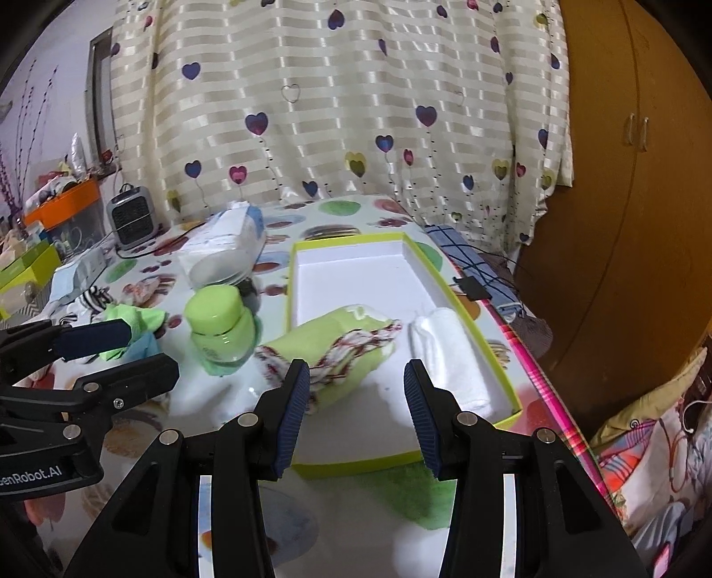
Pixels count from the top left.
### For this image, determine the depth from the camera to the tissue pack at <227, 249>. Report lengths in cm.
28.3 cm

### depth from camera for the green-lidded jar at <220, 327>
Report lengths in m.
0.199 m

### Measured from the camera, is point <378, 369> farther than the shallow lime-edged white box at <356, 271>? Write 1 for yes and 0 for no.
0

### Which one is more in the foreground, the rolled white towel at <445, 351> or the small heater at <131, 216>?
the rolled white towel

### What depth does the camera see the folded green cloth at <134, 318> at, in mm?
233 mm

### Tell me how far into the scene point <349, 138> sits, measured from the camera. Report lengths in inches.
24.6 in

